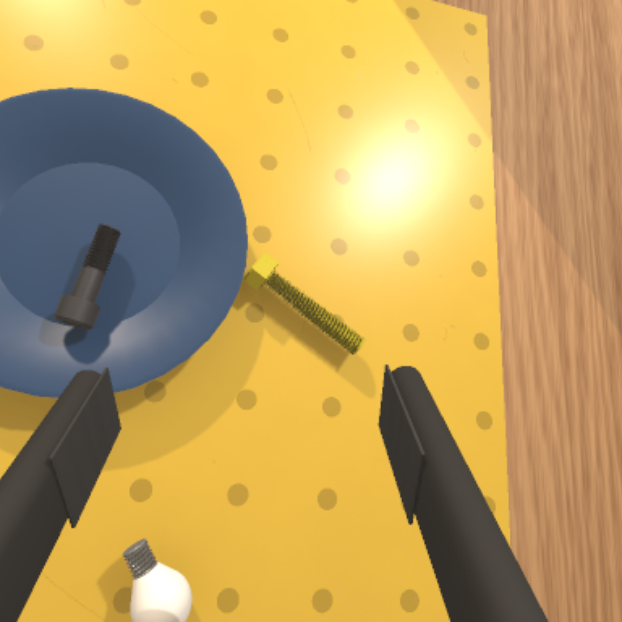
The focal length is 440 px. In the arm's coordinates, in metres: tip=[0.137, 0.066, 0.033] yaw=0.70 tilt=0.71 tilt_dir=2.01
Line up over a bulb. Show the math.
Bulb: pixel (156, 588)
Spot straight below the gripper: (219, 403)
Offset right in the picture ≈ -0.027 m
Offset up in the picture ≈ -0.079 m
Picture right, in the arm's axes = (cos(yaw), sin(yaw)) = (cos(0.70), sin(0.70)) = (0.765, 0.644)
Picture up, in the arm's axes = (-sin(yaw), cos(yaw)) = (-0.644, 0.765)
Move = offset right * picture right + offset up * picture up = -0.027 * (0.765, 0.644) + (-0.079) * (-0.644, 0.765) = (0.030, -0.078) m
Goal = tip + move = (0.137, 0.066) + (0.030, -0.078) = (0.167, -0.012) m
Distance to move = sqrt(0.030^2 + (-0.078)^2) = 0.084 m
Lined up to begin with (within 0.02 m)? 0.084 >= 0.02, so no
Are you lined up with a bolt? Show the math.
Bolt: pixel (306, 306)
Spot straight below the gripper: (219, 403)
Offset right in the picture ≈ 0.047 m
Offset up in the picture ≈ 0.052 m
Picture right, in the arm's axes = (cos(yaw), sin(yaw)) = (cos(0.70), sin(0.70)) = (0.765, 0.644)
Picture up, in the arm's axes = (-sin(yaw), cos(yaw)) = (-0.644, 0.765)
Move = offset right * picture right + offset up * picture up = 0.047 * (0.765, 0.644) + 0.052 * (-0.644, 0.765) = (0.002, 0.070) m
Goal = tip + move = (0.137, 0.066) + (0.002, 0.070) = (0.139, 0.136) m
Distance to move = sqrt(0.002^2 + 0.070^2) = 0.070 m
Lined up (within 0.02 m)? 0.070 >= 0.02, so no
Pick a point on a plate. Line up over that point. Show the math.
Plate: pixel (36, 227)
Spot straight below the gripper: (219, 403)
Offset right in the picture ≈ -0.099 m
Offset up in the picture ≈ 0.092 m
Picture right, in the arm's axes = (cos(yaw), sin(yaw)) = (cos(0.70), sin(0.70)) = (0.765, 0.644)
Picture up, in the arm's axes = (-sin(yaw), cos(yaw)) = (-0.644, 0.765)
Move = offset right * picture right + offset up * picture up = -0.099 * (0.765, 0.644) + 0.092 * (-0.644, 0.765) = (-0.135, 0.007) m
Goal = tip + move = (0.137, 0.066) + (-0.135, 0.007) = (0.002, 0.073) m
Distance to move = sqrt((-0.135)^2 + 0.007^2) = 0.135 m
Lined up to begin with (within 0.02 m)? 0.135 >= 0.02, so no
